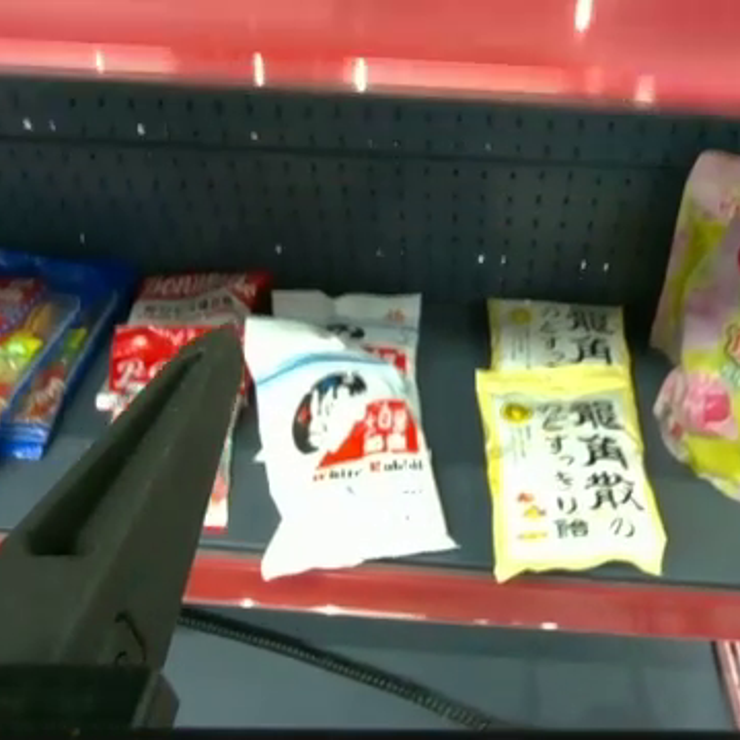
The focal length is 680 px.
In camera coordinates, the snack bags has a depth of 534 mm.
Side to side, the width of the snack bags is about 123 mm.
